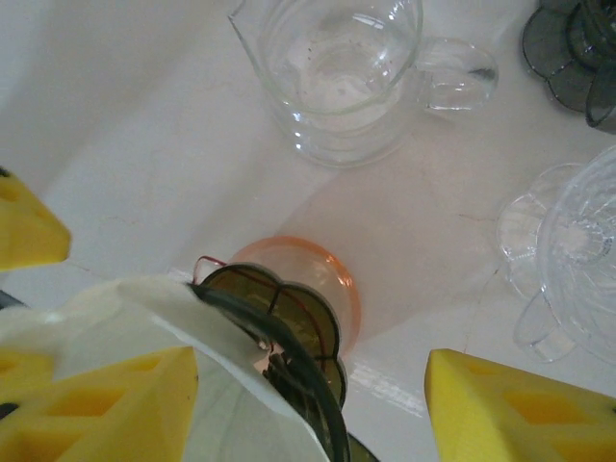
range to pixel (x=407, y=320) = 26 centimeters
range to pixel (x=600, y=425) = 6 centimeters
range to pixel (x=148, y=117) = 28 centimeters
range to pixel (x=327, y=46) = 26 centimeters
